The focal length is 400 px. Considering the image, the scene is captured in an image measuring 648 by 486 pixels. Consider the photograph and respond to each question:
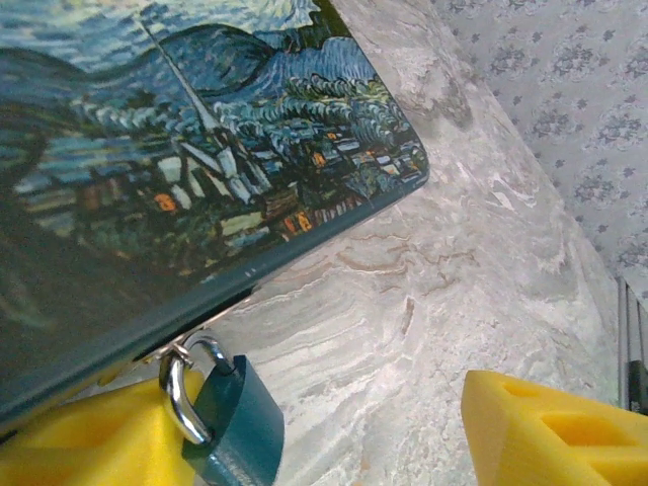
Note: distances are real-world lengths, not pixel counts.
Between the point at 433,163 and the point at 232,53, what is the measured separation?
25.6cm

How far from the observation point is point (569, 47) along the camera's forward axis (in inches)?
21.61

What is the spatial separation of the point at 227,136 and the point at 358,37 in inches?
11.89

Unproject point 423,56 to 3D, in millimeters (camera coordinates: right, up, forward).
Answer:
(102, 202, 426)

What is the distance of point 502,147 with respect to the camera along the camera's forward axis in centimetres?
47.2

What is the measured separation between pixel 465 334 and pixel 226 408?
18.5cm

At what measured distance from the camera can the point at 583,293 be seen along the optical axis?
422 millimetres

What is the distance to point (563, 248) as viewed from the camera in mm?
449

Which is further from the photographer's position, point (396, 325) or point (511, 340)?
point (511, 340)

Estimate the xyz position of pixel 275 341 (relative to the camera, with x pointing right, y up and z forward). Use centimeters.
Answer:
(-1.9, -3.6, 14.4)

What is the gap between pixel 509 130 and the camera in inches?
21.10

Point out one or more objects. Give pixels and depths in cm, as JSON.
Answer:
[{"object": "padlock", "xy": [241, 430], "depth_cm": 7.5}]

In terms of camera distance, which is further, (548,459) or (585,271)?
(585,271)

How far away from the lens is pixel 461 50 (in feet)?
1.85

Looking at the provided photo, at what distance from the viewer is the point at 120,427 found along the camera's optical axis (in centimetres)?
6.3

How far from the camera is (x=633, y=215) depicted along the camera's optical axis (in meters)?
0.56

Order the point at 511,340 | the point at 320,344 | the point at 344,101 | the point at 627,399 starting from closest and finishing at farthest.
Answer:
1. the point at 344,101
2. the point at 320,344
3. the point at 511,340
4. the point at 627,399

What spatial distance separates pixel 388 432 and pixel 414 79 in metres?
0.32
